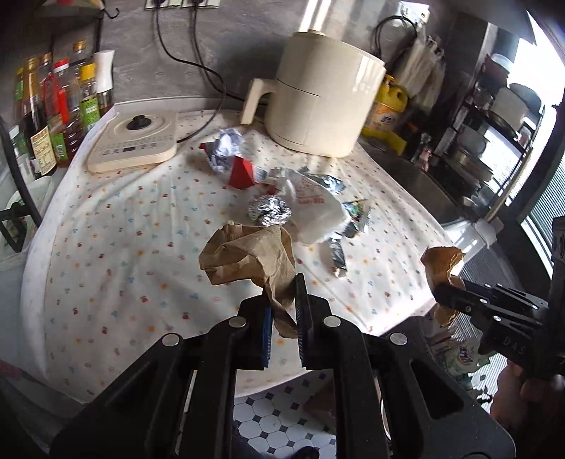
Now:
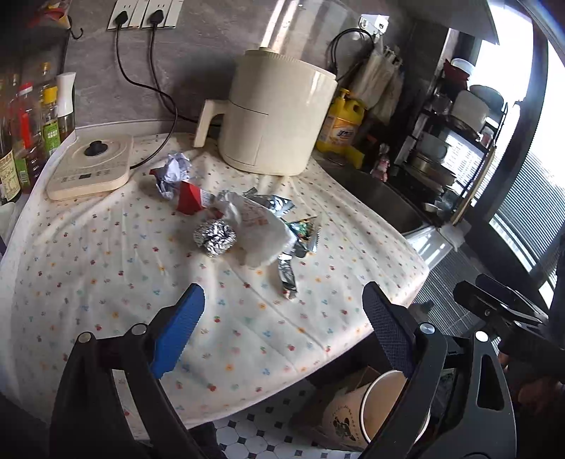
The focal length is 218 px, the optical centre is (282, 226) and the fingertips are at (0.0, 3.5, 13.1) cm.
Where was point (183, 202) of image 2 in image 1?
[235, 177]
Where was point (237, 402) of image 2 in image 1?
[279, 378]
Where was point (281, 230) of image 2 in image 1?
[337, 208]
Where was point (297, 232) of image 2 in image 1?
[350, 213]
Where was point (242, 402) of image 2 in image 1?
[286, 378]
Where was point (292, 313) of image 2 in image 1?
[341, 291]
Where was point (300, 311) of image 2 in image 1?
[348, 290]
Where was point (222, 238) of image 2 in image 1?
[278, 214]
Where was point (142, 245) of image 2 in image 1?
[193, 217]
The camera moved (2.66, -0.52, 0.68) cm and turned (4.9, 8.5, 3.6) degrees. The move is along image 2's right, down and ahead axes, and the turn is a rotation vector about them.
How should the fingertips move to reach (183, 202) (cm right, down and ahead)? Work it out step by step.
Same point in image 1: (235, 177)
Lens distortion: too large to triangulate
Depth ~ 29.1 cm
Right of the camera ~ -14.3 cm
Down from the camera ~ -3.4 cm
Offset = (right, down, depth) - fingertips = (-14.3, -3.4, 29.1) - (0.0, 3.5, 13.1) = (-14.3, -6.9, 16.0) cm
Is that point where the fingertips would close? no
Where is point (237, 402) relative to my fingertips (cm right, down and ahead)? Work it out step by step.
Same point in image 1: (279, 378)
Lens distortion: too large to triangulate
Depth ~ 14.8 cm
Right of the camera ~ -4.1 cm
Down from the camera ~ 16.2 cm
Offset = (right, down, depth) - fingertips = (-4.1, 16.2, 14.8) - (0.0, 3.5, 13.1) = (-4.1, 12.7, 1.7) cm
Is that point where the fingertips would close? no
